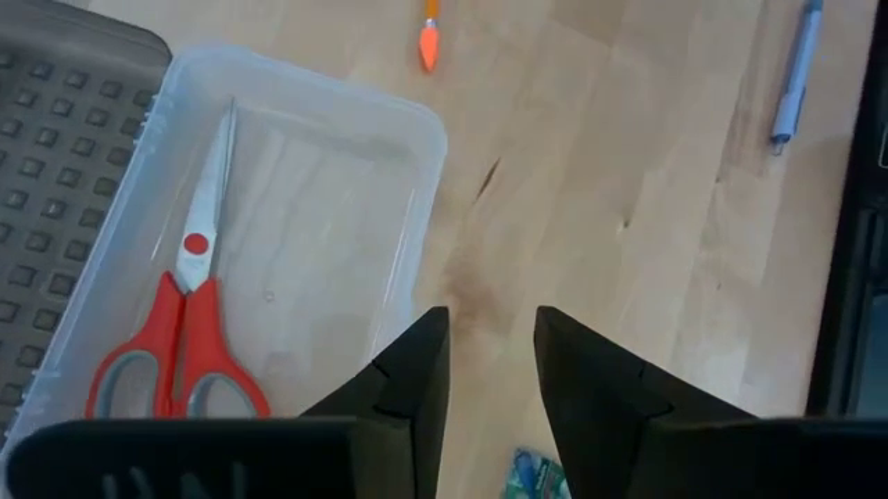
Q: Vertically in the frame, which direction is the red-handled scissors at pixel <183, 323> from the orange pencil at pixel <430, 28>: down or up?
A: Down.
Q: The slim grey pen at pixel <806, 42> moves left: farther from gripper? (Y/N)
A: N.
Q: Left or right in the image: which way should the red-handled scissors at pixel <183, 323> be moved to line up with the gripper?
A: Right.
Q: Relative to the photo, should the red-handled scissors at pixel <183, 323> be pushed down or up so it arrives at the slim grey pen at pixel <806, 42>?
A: Up.
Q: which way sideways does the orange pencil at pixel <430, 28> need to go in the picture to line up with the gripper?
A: Right.
